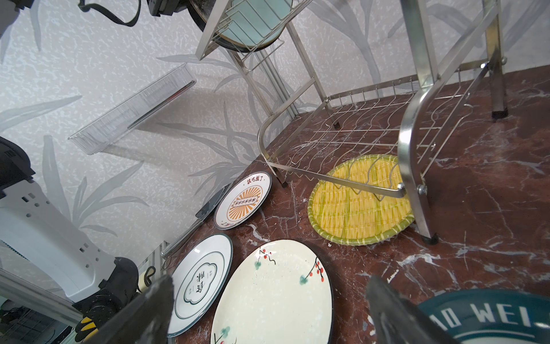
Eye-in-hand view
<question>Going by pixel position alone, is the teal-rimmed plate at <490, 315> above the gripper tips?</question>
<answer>no</answer>
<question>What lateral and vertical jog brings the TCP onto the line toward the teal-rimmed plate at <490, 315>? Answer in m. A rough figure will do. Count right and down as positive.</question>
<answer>(+0.18, +0.08)</answer>
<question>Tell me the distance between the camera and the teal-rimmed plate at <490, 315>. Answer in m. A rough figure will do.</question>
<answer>0.16</answer>
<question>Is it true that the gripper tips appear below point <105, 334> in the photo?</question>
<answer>no</answer>
